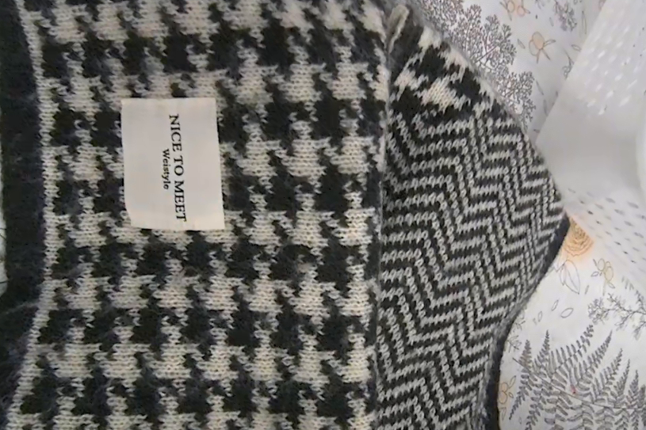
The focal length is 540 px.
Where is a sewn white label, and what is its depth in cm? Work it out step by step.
Pixel: (174, 161)
Endpoints: (122, 166), (221, 162)
Span in the image = sqrt((221 - 122)^2 + (166 - 162)^2) = 99 px
Real span ≈ 4.1 cm
Depth = focal length * real span / span in the image = 540 * 4.1 / 99 = 22.4 cm
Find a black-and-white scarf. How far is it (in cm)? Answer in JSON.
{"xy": [215, 324], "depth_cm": 21.4}
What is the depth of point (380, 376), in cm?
24.7
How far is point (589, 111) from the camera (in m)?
0.300
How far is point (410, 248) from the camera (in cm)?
24.9
